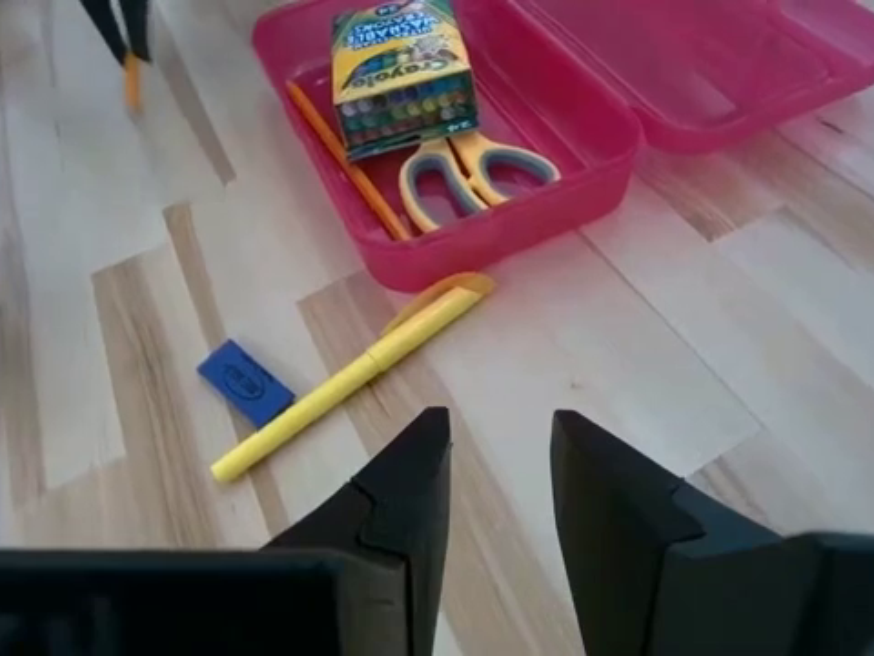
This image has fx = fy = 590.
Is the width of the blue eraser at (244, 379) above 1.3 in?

Nope.

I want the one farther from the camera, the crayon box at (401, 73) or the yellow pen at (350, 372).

The crayon box.

